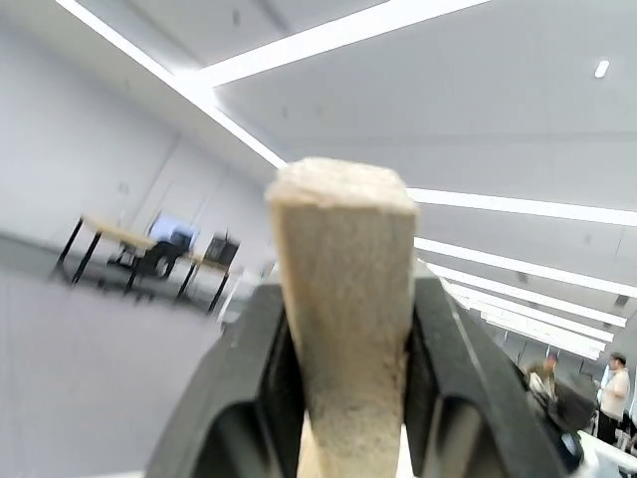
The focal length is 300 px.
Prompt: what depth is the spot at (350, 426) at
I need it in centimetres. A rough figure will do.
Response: 7

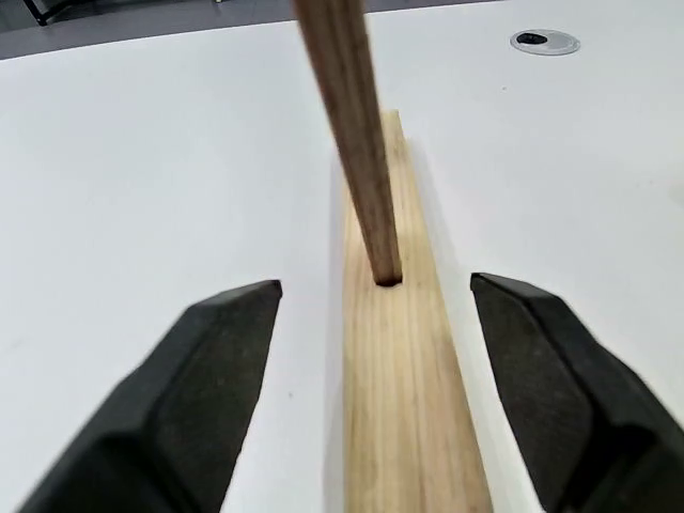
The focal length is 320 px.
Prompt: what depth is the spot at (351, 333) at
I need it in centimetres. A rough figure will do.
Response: 11

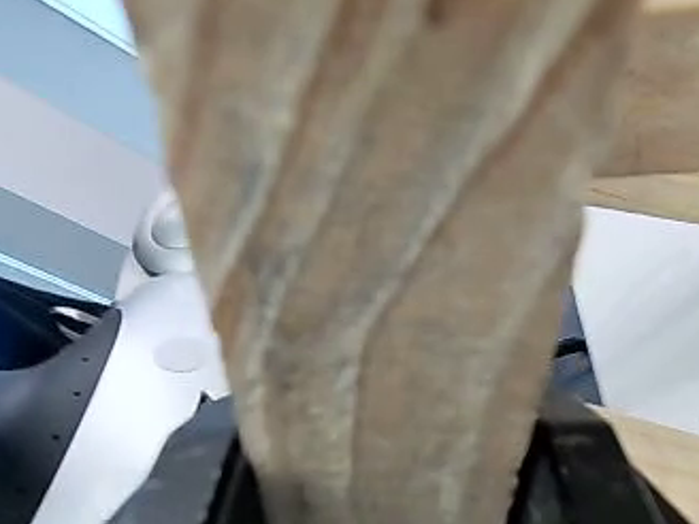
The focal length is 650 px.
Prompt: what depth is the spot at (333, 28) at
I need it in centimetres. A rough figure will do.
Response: 5

